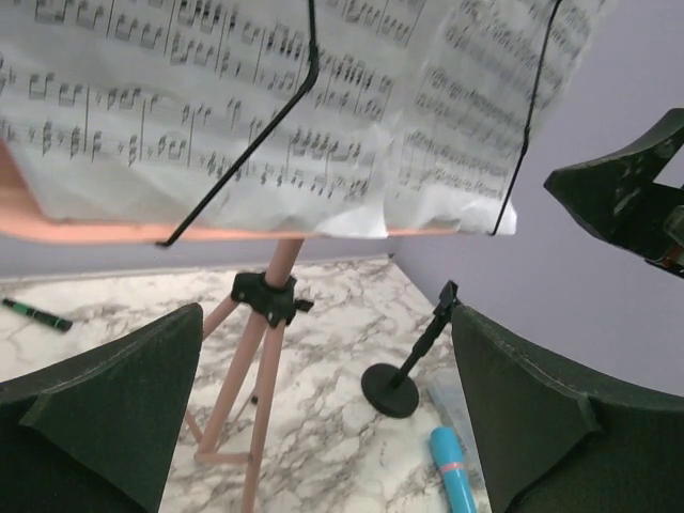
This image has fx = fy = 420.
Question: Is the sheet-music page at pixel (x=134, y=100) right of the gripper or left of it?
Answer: Left

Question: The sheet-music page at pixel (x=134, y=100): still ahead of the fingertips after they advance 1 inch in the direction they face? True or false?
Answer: True

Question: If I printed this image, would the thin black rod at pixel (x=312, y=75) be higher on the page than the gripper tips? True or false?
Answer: True

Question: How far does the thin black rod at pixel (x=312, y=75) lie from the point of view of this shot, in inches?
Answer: Approximately 7.1 inches

